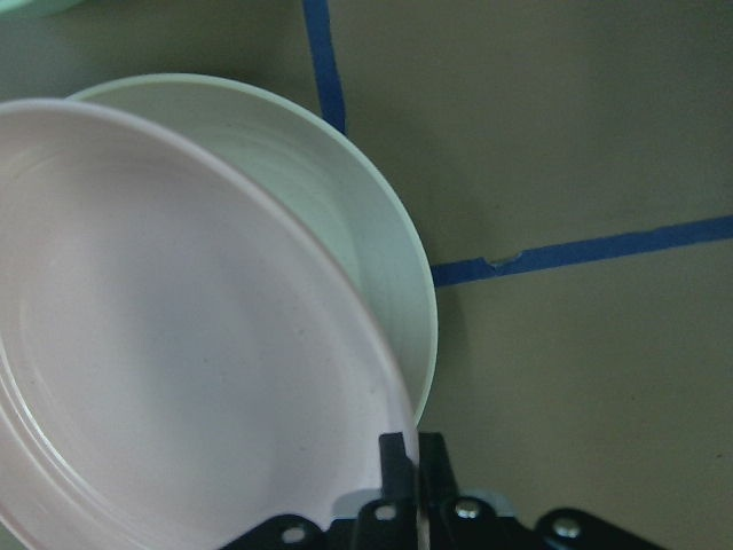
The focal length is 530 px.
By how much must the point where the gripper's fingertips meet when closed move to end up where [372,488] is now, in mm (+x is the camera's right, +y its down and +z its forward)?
(-11, 14, 20)

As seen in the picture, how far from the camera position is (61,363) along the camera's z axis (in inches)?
8.52

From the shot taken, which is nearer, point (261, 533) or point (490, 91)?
point (261, 533)

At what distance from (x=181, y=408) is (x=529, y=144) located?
0.577 ft

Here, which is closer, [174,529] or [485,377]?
[174,529]

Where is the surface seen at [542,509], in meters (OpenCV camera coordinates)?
(0.083, 0.112, 0.256)

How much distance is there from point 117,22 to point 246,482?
0.625 ft

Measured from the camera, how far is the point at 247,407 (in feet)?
0.65

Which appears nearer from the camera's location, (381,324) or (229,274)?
(229,274)

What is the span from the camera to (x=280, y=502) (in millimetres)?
198

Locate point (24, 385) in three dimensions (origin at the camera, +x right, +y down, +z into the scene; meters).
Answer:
(-0.144, 0.045, 0.221)

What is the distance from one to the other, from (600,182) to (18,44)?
0.25 metres

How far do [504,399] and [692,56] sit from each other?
0.16 m

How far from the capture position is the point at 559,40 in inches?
8.41

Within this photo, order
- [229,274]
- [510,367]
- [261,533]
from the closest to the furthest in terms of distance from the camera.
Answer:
[261,533], [229,274], [510,367]

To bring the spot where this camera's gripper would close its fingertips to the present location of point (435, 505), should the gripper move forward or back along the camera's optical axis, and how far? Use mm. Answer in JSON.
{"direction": "back", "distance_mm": 42}

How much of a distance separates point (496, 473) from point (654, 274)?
0.12 metres

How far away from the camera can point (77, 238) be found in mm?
200

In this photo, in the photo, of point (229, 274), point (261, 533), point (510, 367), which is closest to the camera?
point (261, 533)

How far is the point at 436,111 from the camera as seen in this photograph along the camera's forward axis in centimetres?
22.0

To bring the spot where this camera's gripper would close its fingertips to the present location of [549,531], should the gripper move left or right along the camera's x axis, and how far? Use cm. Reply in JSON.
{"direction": "right", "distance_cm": 2.3}

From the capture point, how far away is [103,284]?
0.664 feet

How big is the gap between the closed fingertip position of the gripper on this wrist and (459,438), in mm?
96

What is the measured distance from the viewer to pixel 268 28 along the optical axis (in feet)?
0.70

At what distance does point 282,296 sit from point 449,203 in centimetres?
8.8

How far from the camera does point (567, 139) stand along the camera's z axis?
0.726 ft

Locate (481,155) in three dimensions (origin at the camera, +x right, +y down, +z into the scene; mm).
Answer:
(47, -51, 223)
